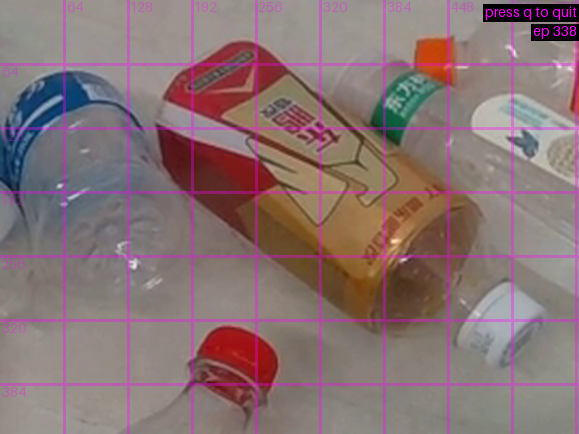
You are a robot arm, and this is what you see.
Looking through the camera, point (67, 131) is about 351 mm away.
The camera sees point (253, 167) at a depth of 349 mm.
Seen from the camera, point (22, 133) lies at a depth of 370 mm.
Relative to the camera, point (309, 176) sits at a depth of 336 mm.
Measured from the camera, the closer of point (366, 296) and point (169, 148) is point (366, 296).
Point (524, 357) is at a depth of 353 mm.
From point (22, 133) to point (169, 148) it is 68 mm.
